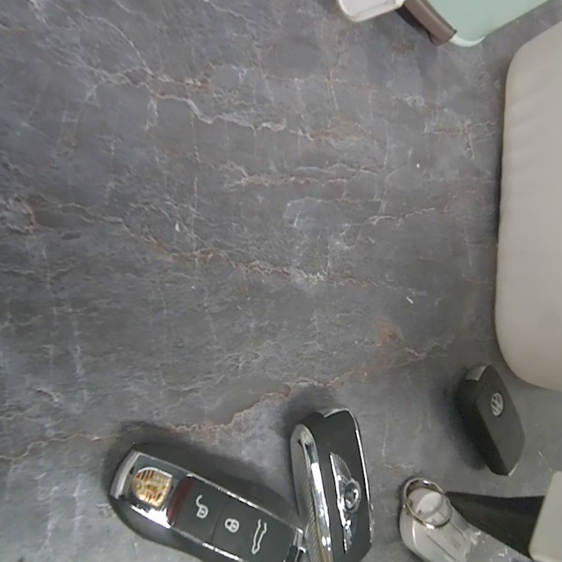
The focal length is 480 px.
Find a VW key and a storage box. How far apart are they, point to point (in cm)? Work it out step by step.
VW key: at (491, 419), depth ≈ 27.2 cm
Storage box: at (543, 218), depth ≈ 27.9 cm
Gap in the image plane ≈ 11.4 cm
Depth gap = 27.9 − 27.2 = 0.7 cm
Distance = √(gap in the image plane² + depth gap²) = √(11.4² + 0.7²) = 11.4 cm
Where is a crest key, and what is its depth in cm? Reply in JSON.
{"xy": [205, 522], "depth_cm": 16.0}
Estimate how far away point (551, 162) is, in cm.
27.9
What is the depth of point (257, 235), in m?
0.200
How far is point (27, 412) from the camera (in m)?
0.146
